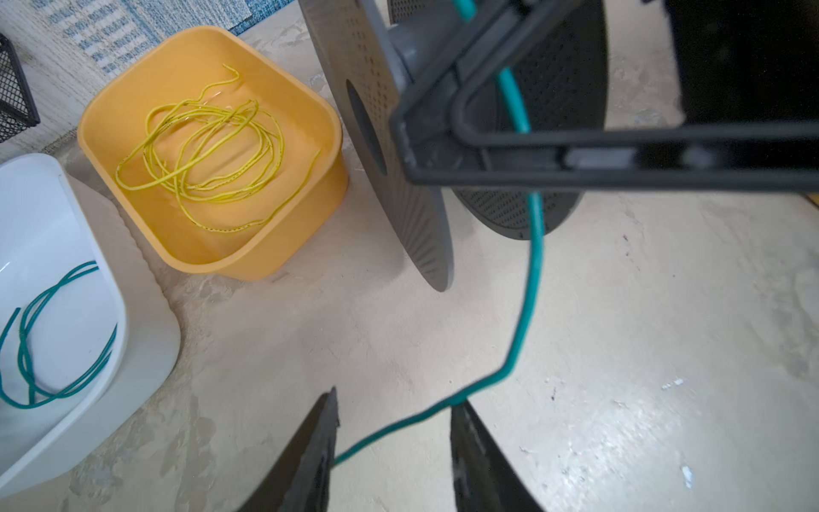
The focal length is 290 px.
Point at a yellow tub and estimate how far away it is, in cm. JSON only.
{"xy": [169, 77], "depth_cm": 30.7}
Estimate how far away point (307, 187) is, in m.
0.208
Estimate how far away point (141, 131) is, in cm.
30.6
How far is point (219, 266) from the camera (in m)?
0.195
